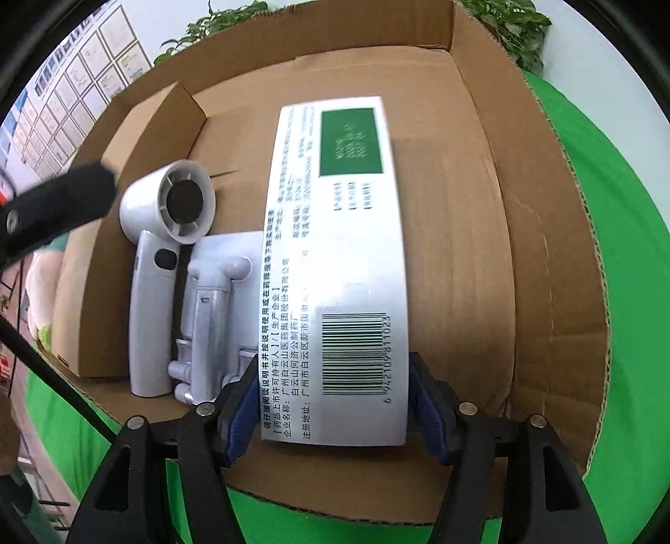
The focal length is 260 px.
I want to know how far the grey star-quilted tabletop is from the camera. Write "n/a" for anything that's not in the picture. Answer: n/a
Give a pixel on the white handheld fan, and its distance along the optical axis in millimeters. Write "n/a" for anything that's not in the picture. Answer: 168,251, 144 millimetres
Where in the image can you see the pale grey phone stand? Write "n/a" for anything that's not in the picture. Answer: 214,310
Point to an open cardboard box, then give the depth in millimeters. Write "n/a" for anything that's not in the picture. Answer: 473,234, 126 millimetres
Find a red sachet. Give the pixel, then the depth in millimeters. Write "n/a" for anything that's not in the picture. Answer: n/a
